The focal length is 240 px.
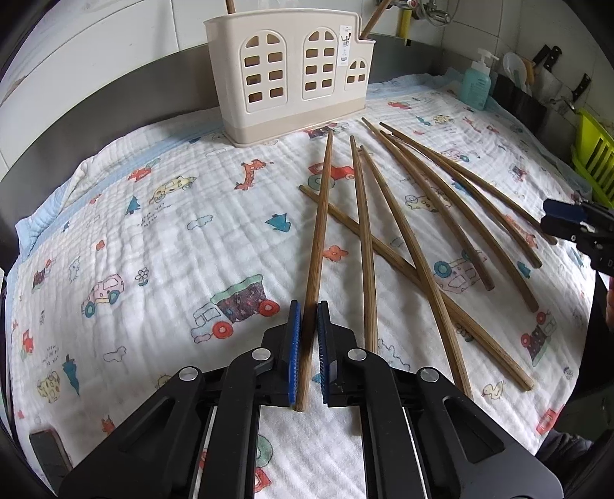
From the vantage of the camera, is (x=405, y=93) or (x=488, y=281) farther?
(x=405, y=93)

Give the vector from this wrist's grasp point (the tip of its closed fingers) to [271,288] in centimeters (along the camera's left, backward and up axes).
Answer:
(2.2, -0.5, 1.1)

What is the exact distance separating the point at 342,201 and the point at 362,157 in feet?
0.219

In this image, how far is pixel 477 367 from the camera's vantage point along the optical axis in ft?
0.336

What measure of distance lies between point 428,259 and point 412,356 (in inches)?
2.62

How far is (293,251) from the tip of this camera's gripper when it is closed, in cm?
3.9

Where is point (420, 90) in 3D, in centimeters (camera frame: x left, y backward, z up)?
(-23.3, -37.8, 33.3)

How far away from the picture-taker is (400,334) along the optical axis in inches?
4.71

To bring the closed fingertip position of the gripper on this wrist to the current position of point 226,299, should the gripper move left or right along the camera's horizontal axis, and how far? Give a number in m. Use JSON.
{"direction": "left", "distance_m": 0.048}

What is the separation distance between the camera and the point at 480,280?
5.34 inches

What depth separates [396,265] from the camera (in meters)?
0.143

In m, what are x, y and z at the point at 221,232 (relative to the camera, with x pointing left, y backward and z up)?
(0.062, -0.159, 0.011)

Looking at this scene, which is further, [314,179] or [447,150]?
[447,150]

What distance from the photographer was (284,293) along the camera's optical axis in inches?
5.27

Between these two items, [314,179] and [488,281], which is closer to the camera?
[488,281]

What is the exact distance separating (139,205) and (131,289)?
9.0cm

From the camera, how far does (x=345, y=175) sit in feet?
0.638

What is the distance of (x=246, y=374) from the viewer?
0.209ft

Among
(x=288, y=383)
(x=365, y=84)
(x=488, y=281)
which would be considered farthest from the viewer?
(x=365, y=84)

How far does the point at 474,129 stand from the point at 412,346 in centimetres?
37.5

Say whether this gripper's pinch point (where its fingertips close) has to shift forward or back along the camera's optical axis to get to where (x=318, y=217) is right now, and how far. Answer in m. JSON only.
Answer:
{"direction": "forward", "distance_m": 0.032}

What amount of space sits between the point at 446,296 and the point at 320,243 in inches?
3.48

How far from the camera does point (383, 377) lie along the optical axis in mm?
63

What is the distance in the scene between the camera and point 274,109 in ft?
0.682

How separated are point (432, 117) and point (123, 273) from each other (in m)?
0.427

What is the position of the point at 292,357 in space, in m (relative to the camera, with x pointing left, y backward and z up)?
(0.006, -0.076, -0.038)

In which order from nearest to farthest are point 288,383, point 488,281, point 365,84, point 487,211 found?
point 288,383 < point 488,281 < point 487,211 < point 365,84
